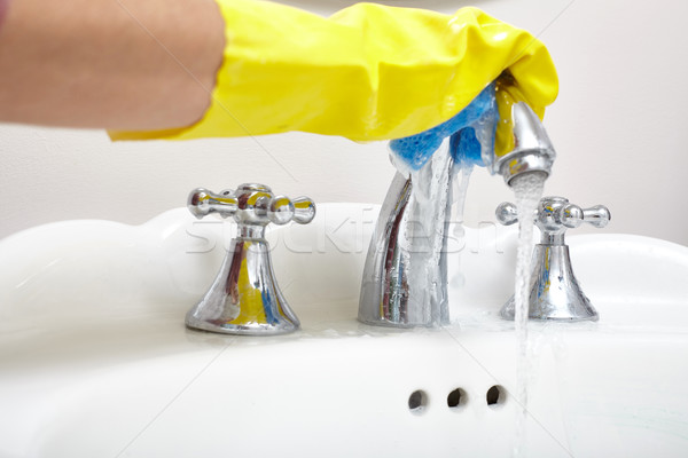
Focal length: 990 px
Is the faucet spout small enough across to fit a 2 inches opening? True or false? True
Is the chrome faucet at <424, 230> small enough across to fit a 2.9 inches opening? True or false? True
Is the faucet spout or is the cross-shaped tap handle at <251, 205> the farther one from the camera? The cross-shaped tap handle
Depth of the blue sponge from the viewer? 20.5 inches
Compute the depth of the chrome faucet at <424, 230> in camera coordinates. 23.1 inches
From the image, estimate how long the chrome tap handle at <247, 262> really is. 3.3 inches
